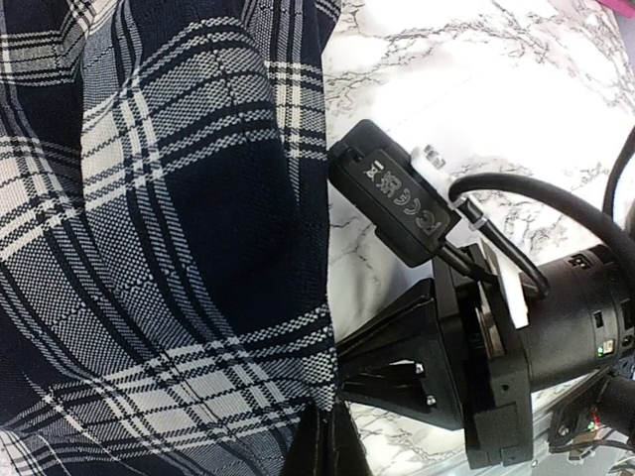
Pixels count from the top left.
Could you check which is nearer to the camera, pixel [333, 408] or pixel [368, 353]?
Pixel [333, 408] is the nearer one.

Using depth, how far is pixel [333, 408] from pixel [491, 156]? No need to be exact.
~0.20 m

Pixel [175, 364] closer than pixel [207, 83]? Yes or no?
no

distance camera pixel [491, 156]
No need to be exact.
Roughly 0.21 m.

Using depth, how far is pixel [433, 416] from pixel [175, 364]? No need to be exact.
About 0.12 m apart.

